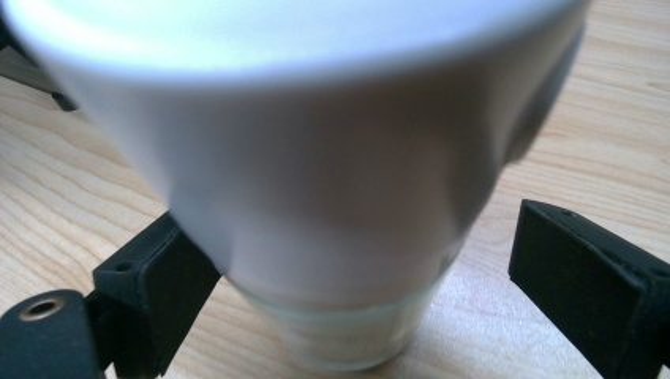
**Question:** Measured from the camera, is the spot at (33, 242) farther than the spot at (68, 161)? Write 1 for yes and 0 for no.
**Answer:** 0

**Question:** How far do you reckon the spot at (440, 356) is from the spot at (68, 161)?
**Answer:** My estimate is 16.4 cm.

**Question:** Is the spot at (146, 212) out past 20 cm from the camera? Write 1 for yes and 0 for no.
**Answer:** 0

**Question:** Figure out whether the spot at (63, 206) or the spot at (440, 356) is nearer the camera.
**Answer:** Pretty sure it's the spot at (440, 356).

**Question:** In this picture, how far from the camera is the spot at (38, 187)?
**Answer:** Around 14.0 cm.

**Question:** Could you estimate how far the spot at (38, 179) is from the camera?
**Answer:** The spot at (38, 179) sits about 14.3 cm away.

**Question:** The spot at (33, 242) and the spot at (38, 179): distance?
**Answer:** 3.3 cm

